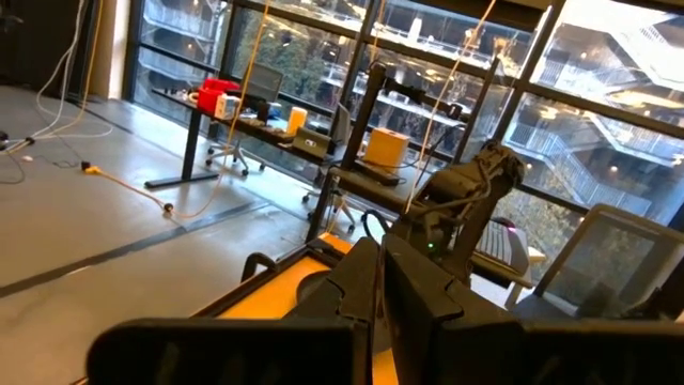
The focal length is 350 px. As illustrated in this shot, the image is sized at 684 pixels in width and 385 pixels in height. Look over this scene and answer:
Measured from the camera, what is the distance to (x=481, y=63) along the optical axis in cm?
315.2

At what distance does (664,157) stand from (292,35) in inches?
143.23

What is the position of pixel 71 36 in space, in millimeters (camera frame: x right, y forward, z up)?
(-3143, 3922, 1827)

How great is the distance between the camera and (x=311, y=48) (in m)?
3.73

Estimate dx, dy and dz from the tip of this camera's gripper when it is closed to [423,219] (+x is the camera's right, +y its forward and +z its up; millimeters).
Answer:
(96, 357, -12)

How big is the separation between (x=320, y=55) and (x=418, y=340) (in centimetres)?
396.3

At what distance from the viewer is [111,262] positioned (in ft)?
6.14

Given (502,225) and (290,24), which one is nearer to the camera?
(502,225)

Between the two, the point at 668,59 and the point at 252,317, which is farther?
the point at 668,59

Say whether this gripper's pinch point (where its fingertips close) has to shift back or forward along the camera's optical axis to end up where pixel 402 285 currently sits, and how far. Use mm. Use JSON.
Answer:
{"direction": "back", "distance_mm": 33}

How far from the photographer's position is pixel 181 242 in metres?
2.25

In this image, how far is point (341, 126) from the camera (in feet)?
9.42

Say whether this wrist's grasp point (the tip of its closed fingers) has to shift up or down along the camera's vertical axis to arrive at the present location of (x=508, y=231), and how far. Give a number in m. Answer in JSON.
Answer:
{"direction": "down", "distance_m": 0.130}

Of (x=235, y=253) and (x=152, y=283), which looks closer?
(x=152, y=283)

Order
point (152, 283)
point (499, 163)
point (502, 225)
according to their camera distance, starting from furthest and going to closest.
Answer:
point (152, 283) → point (502, 225) → point (499, 163)

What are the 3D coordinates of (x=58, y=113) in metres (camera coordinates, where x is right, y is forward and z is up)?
(-3.032, 3.612, 0.871)

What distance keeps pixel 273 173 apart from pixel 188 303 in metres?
2.39

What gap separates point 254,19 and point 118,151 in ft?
6.66

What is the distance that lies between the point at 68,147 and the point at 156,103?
1.80m

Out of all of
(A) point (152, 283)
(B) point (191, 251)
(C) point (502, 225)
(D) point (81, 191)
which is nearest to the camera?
(C) point (502, 225)

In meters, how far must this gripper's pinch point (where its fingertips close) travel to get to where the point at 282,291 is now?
0.70

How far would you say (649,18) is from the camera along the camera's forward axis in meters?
2.67

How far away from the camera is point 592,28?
9.234 feet

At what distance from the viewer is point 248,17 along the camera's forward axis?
3899 mm

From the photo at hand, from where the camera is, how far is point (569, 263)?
1.78 meters

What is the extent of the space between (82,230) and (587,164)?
384.8 centimetres

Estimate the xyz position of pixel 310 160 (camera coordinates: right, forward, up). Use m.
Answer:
(-0.218, 2.170, 0.221)
